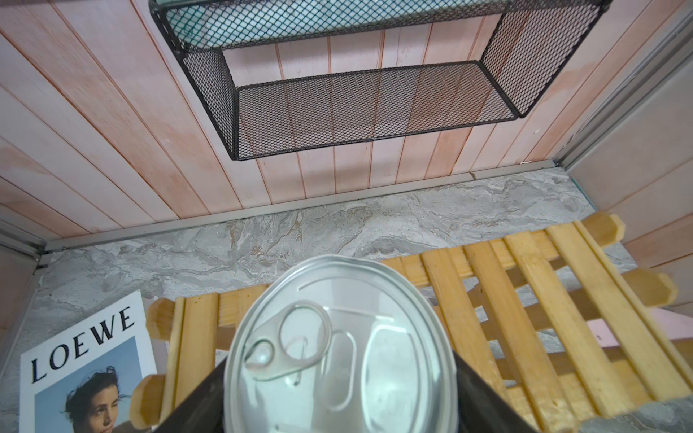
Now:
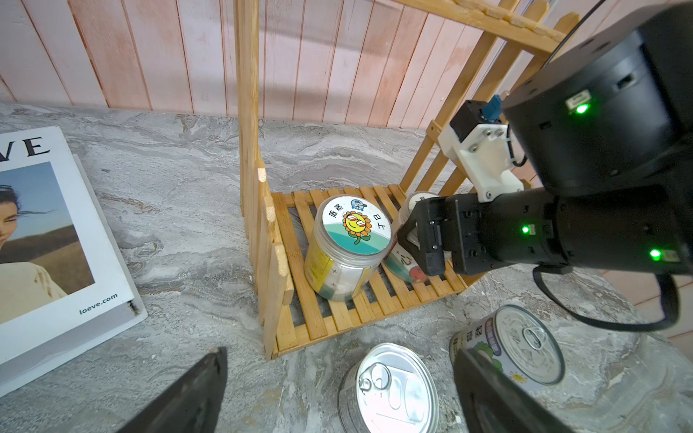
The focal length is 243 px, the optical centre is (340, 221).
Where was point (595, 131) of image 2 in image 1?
moved
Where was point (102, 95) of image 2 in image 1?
[172, 212]
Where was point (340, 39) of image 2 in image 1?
[380, 118]
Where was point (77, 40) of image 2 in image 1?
[145, 186]
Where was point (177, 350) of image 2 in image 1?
out of view
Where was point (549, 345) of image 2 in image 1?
out of view
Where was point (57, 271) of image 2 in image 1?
out of view
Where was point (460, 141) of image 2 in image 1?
moved
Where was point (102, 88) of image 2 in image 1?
[171, 208]
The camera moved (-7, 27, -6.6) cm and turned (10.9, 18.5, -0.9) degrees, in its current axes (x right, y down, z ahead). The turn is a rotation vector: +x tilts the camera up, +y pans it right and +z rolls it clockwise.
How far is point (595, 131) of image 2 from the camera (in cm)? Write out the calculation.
In image 1: it moved, so can't triangulate
Depth by eye ≈ 10.4 cm
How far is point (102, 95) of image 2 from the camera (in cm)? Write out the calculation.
In image 1: (172, 212)
Lens distortion: small, but non-square pixels can throw off triangulation
Depth by eye ≈ 43.1 cm
